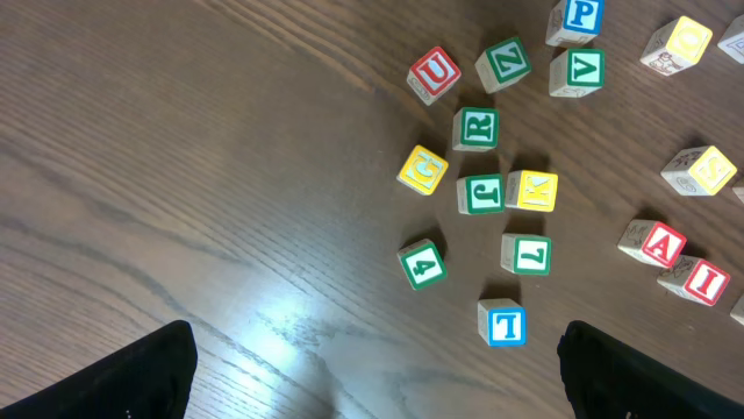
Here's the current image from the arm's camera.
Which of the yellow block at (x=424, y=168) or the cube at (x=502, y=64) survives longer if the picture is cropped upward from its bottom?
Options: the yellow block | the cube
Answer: the cube
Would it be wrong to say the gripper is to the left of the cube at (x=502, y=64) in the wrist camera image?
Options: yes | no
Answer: no
